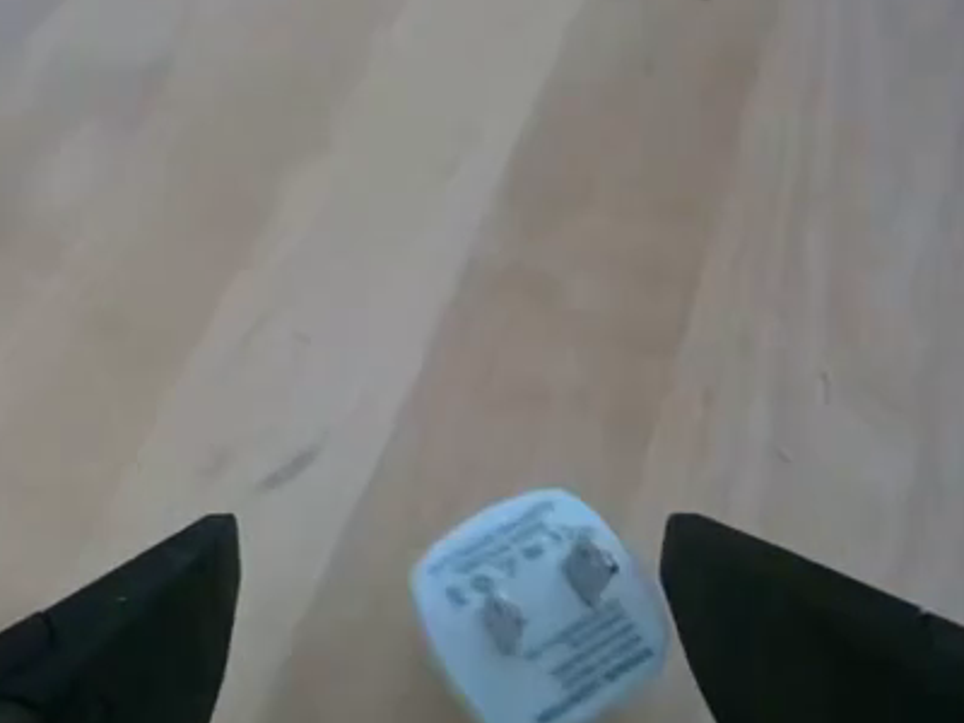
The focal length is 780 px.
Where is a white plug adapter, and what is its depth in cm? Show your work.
Location: (531, 589)
Edges: (477, 513), (600, 712)
Size in pixels = √((600 − 477)² + (712 − 513)²) = 234 px
Physical size ≈ 2.9 cm
Distance from the camera = focal length × physical size ÷ size in pixels = 780 × 2.9 ÷ 234 = 9.7 cm
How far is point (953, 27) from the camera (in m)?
0.190
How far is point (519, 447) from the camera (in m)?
0.147
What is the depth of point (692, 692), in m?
0.125
